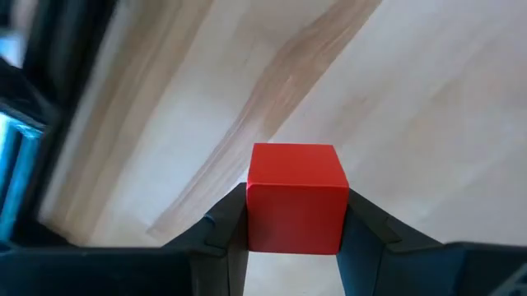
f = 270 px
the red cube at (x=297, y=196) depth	8.1 cm
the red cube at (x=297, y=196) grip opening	3.2 cm
